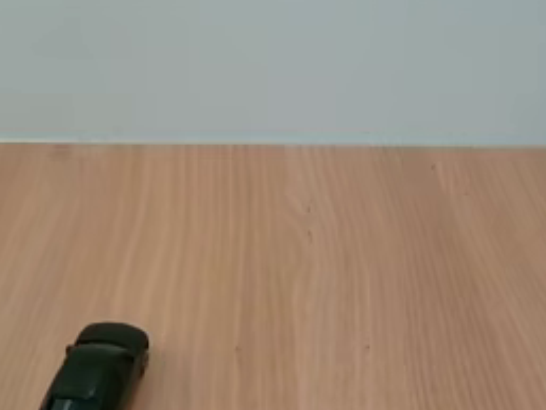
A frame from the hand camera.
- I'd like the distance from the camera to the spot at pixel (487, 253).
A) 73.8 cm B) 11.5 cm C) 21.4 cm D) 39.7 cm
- D
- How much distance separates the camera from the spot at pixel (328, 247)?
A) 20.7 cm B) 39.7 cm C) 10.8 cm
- B
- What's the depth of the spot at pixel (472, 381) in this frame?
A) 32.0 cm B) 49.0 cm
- A
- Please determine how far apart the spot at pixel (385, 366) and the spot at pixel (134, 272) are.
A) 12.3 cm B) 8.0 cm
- A
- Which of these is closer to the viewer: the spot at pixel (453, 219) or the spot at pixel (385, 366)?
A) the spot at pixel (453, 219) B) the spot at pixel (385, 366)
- B
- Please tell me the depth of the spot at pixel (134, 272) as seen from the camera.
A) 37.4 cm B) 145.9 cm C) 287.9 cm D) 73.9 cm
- A
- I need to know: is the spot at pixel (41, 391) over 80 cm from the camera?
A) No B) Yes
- A
